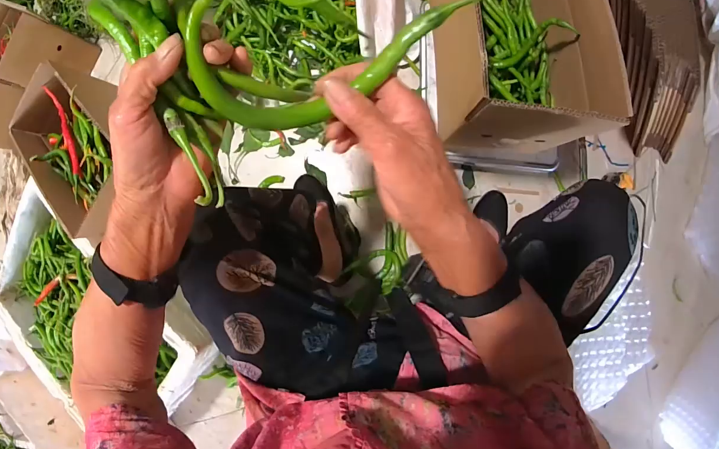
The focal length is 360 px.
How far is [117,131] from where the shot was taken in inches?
6.75

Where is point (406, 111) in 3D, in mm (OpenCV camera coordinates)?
(33, -74, 235)

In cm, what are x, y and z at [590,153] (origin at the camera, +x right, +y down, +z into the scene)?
(55.0, -13.9, 71.1)

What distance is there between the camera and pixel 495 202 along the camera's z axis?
74.1 centimetres

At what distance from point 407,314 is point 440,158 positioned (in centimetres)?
29.7

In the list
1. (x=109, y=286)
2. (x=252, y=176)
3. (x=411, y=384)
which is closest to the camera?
(x=109, y=286)

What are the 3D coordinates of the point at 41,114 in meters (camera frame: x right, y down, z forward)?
(-0.725, -0.240, 0.570)

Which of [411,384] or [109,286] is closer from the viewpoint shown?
[109,286]

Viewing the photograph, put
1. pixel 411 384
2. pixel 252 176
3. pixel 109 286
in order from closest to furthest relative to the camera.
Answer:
pixel 109 286
pixel 411 384
pixel 252 176

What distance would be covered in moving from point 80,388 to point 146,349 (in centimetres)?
8.0

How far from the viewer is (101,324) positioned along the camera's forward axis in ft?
0.75

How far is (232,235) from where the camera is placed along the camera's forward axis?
330mm

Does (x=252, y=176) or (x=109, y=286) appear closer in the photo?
(x=109, y=286)

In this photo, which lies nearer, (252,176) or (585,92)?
(585,92)

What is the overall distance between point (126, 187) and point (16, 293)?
0.98 m

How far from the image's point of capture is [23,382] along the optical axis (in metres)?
0.77

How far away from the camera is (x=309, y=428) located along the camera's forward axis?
27.3cm

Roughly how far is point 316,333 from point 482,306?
0.803 feet

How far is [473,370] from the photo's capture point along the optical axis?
387 mm

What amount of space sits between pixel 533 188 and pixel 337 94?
65.7 cm

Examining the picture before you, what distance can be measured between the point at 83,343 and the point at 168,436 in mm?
108

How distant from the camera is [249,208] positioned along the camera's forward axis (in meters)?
0.36

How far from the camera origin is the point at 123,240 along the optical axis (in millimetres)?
210
